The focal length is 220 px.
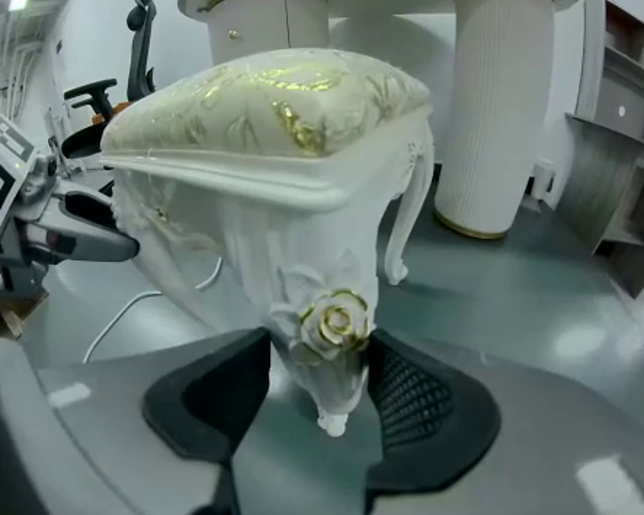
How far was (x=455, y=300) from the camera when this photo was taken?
45.4cm

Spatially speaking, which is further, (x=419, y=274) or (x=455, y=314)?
(x=419, y=274)

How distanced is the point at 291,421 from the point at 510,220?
75.0cm

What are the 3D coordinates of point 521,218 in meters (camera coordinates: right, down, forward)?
(0.704, -0.111, 0.611)

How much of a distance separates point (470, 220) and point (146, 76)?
4.919ft

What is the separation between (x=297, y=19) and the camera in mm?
369

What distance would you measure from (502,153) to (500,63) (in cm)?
22.5

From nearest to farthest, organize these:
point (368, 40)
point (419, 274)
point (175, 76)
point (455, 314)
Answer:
point (455, 314) → point (419, 274) → point (368, 40) → point (175, 76)

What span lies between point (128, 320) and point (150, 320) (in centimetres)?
7.3

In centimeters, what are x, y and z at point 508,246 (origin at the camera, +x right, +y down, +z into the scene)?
(54.9, -1.4, 53.8)

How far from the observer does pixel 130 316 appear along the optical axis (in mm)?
456

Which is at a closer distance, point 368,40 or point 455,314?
point 455,314

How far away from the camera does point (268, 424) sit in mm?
318

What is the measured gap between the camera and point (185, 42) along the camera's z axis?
0.794m

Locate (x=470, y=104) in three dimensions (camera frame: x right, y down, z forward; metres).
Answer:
(0.386, -0.380, 0.414)

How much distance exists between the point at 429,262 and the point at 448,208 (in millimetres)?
189

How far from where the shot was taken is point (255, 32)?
37.0cm

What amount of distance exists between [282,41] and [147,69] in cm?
146.3

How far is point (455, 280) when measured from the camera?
48.9 cm

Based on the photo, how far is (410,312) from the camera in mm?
451

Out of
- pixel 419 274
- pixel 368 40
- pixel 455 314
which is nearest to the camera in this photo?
pixel 455 314

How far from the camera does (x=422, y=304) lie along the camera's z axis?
1.504 feet
